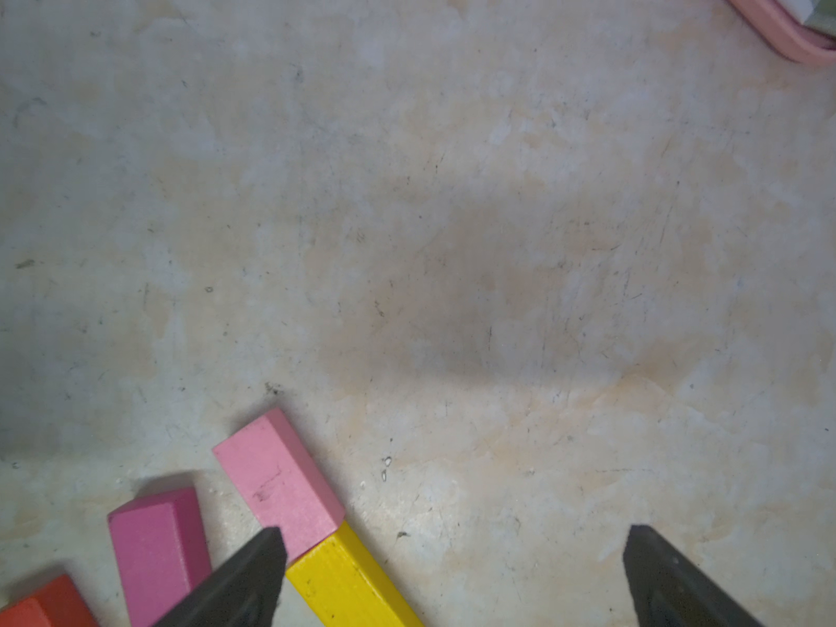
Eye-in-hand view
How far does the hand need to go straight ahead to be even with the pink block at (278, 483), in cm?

4.7

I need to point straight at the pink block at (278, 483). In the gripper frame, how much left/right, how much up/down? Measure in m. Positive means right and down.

(-0.081, 0.039)

